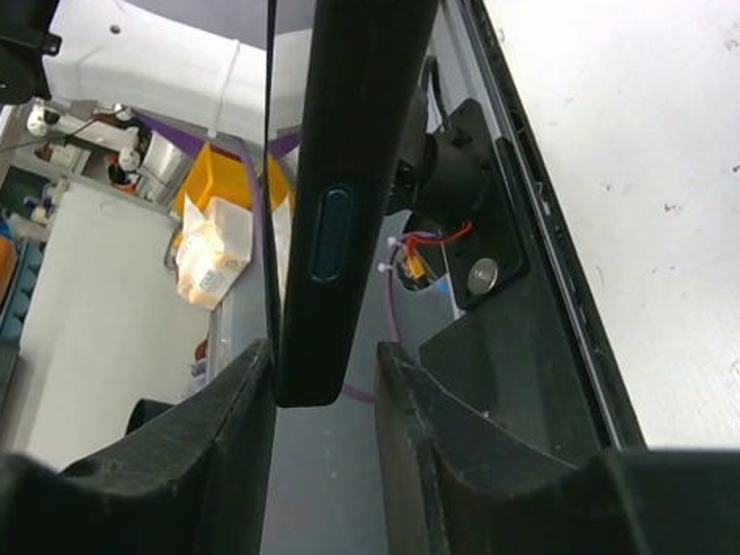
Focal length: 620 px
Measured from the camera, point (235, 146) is 77.1 centimetres away.
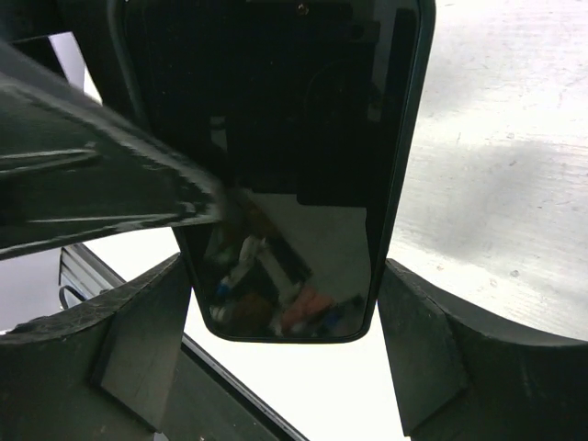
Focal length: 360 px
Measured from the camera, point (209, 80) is 8.9 centimetres away.
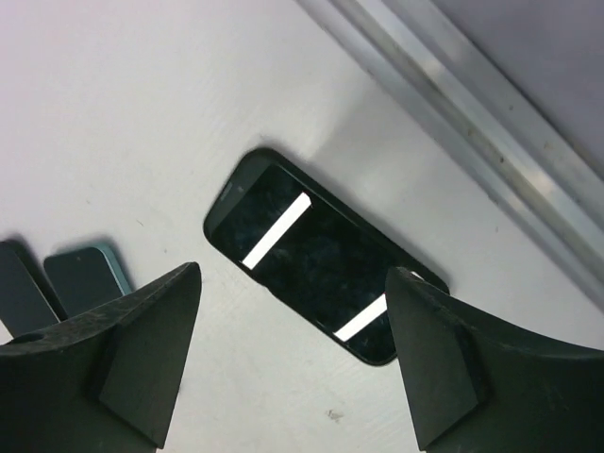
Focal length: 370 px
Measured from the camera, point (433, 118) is 19.7 centimetres away.
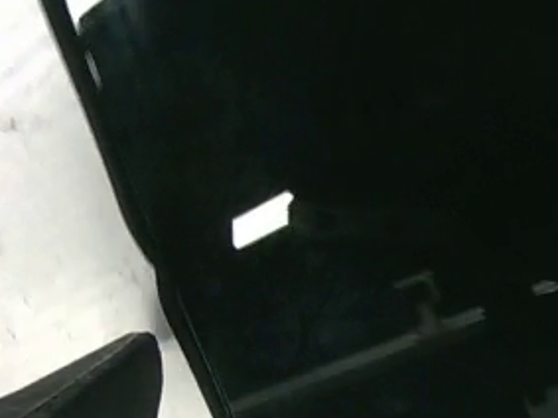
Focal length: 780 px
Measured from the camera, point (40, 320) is 16.1 centimetres away.
